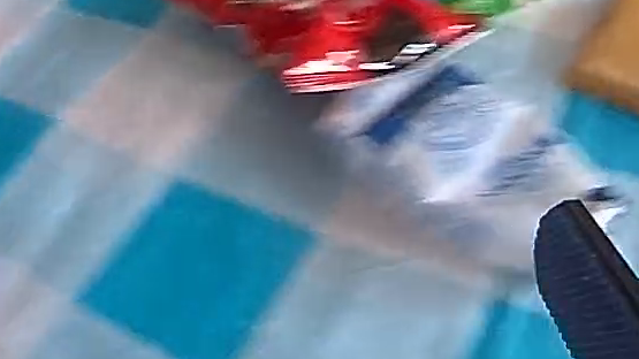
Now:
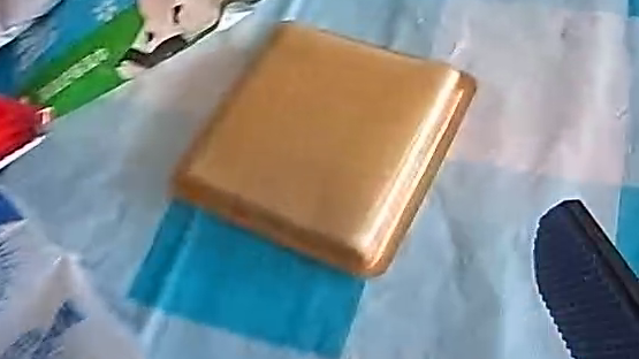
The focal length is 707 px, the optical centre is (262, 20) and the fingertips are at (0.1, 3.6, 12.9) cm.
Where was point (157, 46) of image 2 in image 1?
out of view
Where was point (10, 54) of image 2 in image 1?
out of view
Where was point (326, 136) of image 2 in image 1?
out of view
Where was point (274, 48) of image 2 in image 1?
[623, 0]
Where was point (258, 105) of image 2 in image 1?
[624, 30]
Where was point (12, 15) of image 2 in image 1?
out of view
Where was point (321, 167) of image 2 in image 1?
out of view
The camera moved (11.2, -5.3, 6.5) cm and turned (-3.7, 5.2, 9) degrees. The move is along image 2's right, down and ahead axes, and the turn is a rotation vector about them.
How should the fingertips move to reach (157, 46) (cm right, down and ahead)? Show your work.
In image 1: out of view, so can't triangulate
Estimated depth ≈ 20.1 cm
Right of the camera = (x - centre x) · depth / focal length = (157 - 262) · 20.1 / 707 = -3.0 cm
Down from the camera = (y - centre y) · depth / focal length = (46 - 20) · 20.1 / 707 = 0.7 cm
From the fingertips = (right, down, depth) - fingertips = (-3.0, 0.7, 20.1) - (0.1, 3.6, 12.9) = (-3.1, -2.9, 7.2) cm
If I closed now, would that point be between the fingertips? no
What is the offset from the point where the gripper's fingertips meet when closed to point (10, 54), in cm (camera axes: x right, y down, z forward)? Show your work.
In image 1: out of view, so can't triangulate
Estimated depth ≈ 21.0 cm
Right of the camera ≈ -7.8 cm
Down from the camera ≈ 1.1 cm
From the fingertips = (right, down, depth) - fingertips = (-7.8, 1.1, 21.0) - (0.1, 3.6, 12.9) = (-7.9, -2.5, 8.1) cm
If I closed now, would that point be between the fingertips? no
